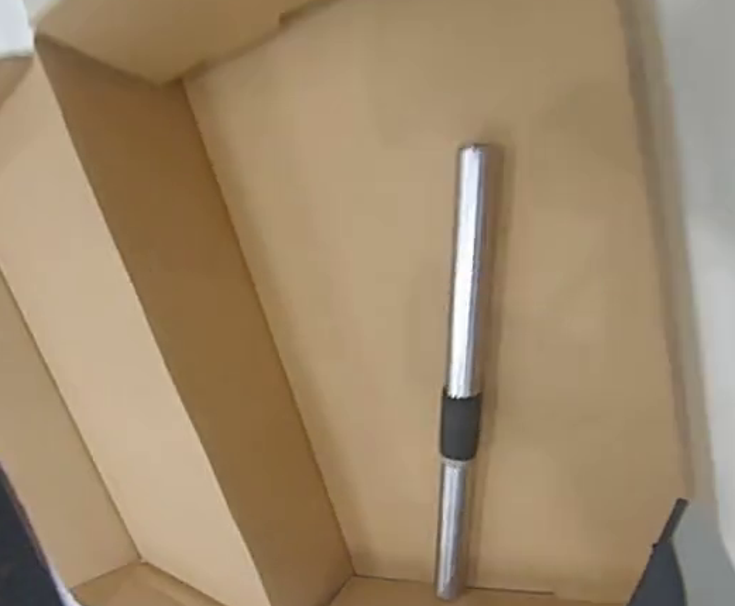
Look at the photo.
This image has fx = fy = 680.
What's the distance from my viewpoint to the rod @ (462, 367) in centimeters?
29.9 cm.
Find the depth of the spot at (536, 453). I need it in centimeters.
30.6 cm.
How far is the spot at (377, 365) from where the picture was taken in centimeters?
33.6 cm.
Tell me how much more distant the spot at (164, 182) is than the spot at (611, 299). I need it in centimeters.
5.5 cm.
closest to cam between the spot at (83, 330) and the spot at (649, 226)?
The spot at (649, 226).
